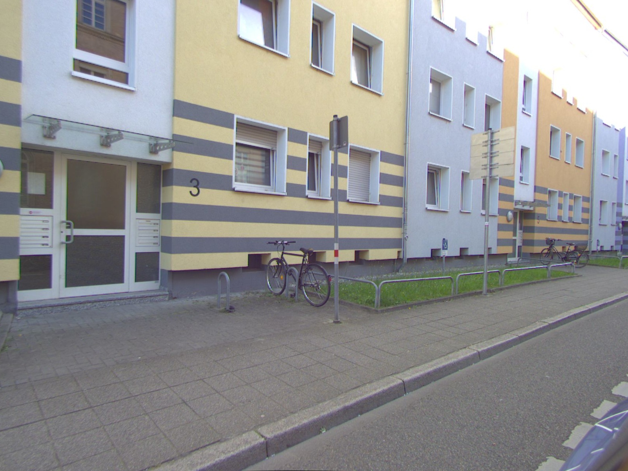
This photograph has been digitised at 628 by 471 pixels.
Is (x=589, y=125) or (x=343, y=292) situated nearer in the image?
(x=343, y=292)

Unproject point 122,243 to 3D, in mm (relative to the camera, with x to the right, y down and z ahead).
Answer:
(-3158, 129, 6264)

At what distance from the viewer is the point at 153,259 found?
6739mm

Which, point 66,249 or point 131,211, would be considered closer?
point 66,249

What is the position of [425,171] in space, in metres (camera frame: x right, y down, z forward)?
(3.28, -1.83, 11.69)

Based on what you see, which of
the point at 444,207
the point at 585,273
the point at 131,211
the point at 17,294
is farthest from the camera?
the point at 585,273

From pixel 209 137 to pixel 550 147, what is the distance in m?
16.5

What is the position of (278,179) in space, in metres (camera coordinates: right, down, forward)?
(-0.75, -1.15, 8.22)

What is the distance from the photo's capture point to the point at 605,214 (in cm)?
2357

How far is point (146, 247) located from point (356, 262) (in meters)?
5.44

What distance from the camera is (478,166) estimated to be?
895 centimetres

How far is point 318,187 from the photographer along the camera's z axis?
360 inches

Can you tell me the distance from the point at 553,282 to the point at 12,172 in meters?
12.0

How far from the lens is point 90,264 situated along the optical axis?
233 inches

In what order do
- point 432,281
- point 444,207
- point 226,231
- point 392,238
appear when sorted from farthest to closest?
1. point 444,207
2. point 392,238
3. point 432,281
4. point 226,231

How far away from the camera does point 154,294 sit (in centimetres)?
632

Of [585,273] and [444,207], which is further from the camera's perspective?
[585,273]

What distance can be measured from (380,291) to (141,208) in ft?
14.7

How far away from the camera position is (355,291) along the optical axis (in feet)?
24.4

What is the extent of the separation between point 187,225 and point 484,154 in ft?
21.5

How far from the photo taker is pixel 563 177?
18.8 meters

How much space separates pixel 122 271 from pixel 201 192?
183cm

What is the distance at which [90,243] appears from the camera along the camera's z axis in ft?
19.5
